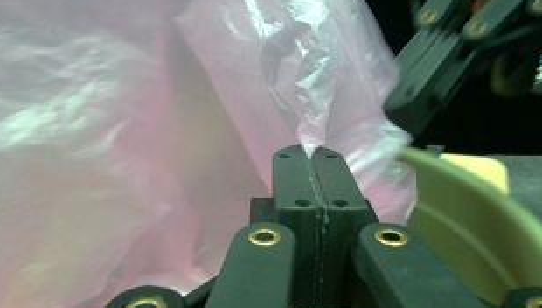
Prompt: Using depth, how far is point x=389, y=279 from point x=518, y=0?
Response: 14.1 cm

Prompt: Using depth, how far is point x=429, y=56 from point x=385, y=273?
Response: 11.8 cm

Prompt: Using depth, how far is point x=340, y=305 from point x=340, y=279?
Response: 0.7 cm

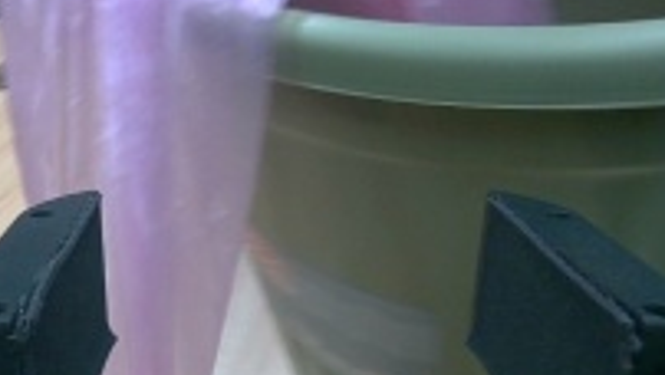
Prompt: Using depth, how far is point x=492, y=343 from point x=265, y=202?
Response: 8.0 cm

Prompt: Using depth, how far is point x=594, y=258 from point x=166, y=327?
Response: 8.5 cm

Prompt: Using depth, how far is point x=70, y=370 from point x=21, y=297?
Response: 1.6 cm

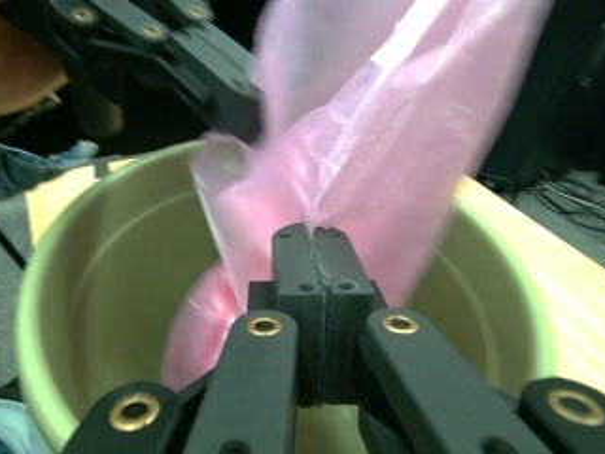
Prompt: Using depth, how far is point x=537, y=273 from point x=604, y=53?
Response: 129.7 cm

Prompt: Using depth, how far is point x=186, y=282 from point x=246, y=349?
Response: 21.5 cm

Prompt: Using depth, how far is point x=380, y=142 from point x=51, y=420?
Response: 12.3 cm

